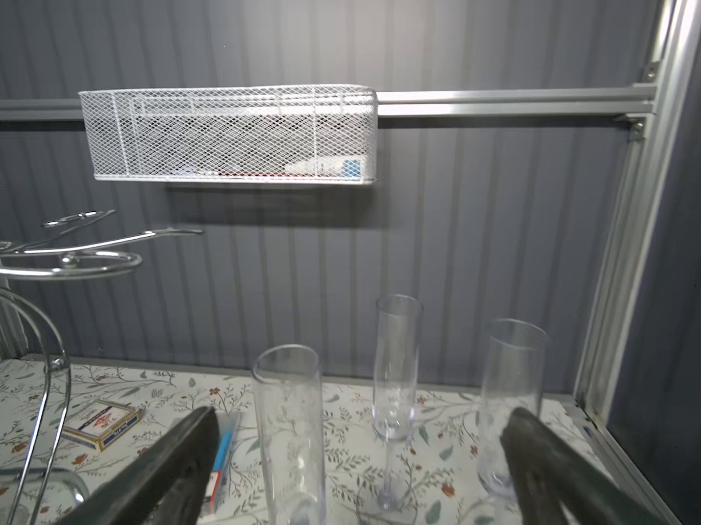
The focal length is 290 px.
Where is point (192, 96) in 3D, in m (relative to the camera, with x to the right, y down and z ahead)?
(-0.203, -0.203, 0.385)

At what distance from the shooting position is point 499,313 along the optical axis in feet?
1.70

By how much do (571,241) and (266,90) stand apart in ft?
1.66

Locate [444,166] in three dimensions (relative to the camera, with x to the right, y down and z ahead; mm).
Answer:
(150, -145, 462)

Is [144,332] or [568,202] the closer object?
[568,202]

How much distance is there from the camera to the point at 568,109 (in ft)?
1.30

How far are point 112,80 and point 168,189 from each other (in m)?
0.19

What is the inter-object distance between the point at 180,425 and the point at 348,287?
1.533 ft

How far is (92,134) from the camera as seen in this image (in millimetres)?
408

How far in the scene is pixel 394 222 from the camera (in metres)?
0.50

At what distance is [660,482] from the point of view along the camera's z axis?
0.39m

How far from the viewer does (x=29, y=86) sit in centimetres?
53.9

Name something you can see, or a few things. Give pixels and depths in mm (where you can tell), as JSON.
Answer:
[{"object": "worktop", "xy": [160, 391], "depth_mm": 551}, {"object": "wine glass", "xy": [288, 432]}]

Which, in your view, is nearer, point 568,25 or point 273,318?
point 568,25

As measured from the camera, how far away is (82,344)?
688mm

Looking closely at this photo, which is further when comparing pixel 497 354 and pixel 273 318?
pixel 273 318

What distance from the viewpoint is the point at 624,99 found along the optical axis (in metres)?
0.39

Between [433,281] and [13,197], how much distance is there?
2.738ft
